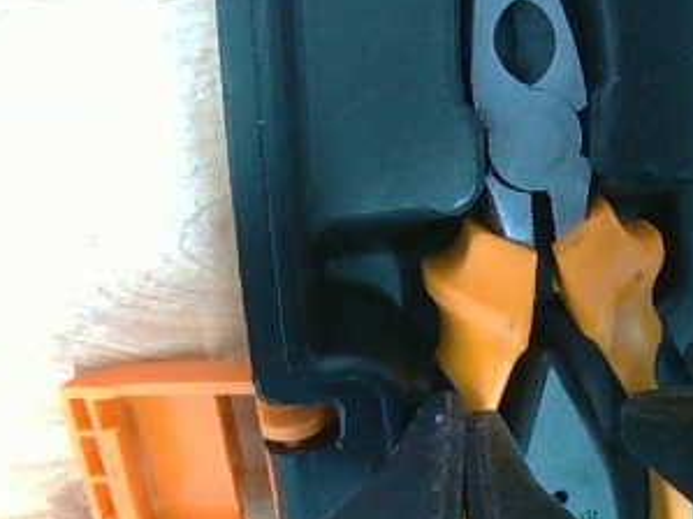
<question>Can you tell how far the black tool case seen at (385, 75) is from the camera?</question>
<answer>About 13.2 centimetres.</answer>
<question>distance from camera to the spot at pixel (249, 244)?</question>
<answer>About 13.0 centimetres.</answer>
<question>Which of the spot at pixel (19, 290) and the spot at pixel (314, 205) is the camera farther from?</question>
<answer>The spot at pixel (19, 290).</answer>
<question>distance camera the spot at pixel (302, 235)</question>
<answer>About 13.3 centimetres.</answer>
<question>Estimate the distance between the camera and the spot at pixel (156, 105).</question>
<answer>About 15.6 centimetres.</answer>
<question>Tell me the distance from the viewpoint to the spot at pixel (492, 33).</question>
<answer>About 13.7 centimetres.</answer>
